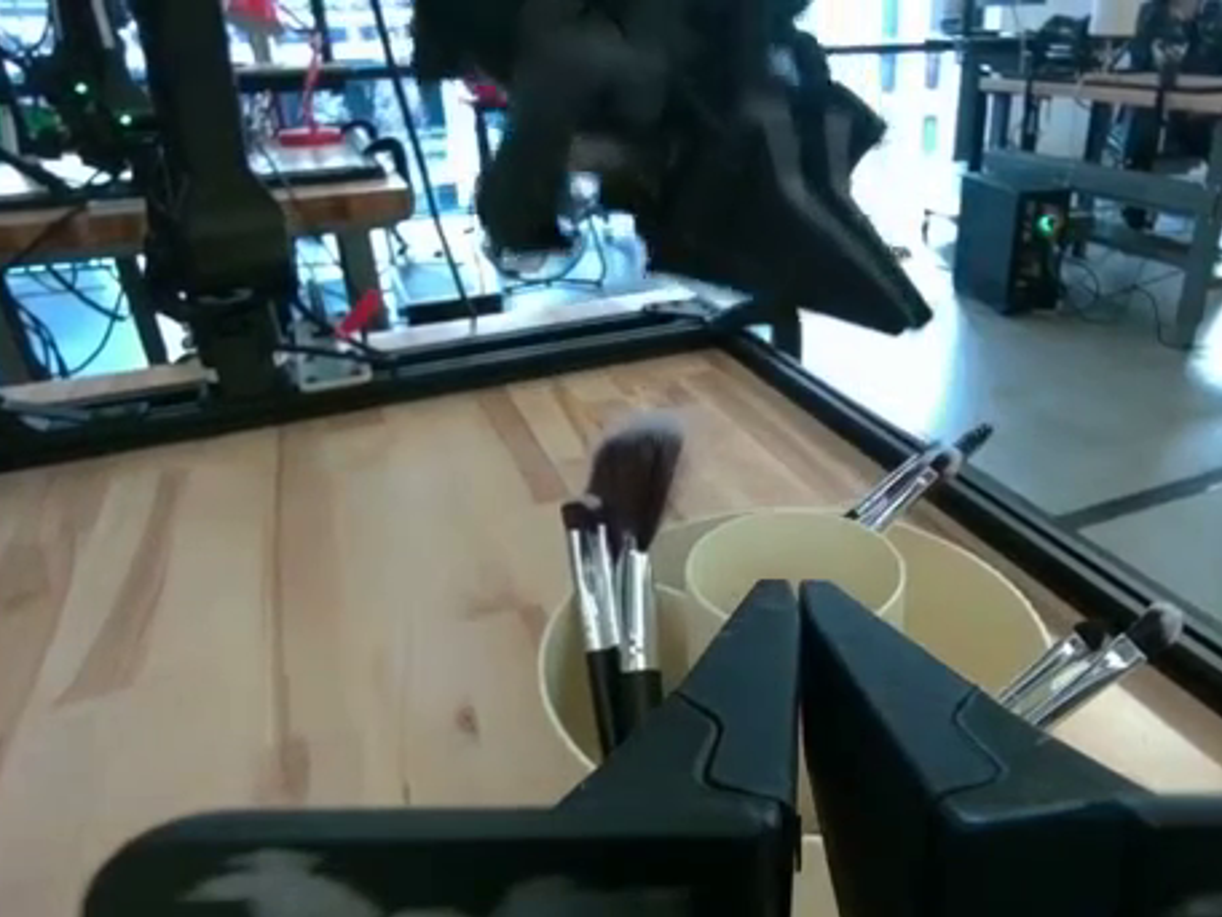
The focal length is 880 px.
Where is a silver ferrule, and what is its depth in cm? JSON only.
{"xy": [639, 655], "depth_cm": 26.5}
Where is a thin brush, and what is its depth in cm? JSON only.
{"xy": [639, 454], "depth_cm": 27.8}
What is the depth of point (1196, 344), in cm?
310.7
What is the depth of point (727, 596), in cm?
25.7
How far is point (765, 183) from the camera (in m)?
0.241
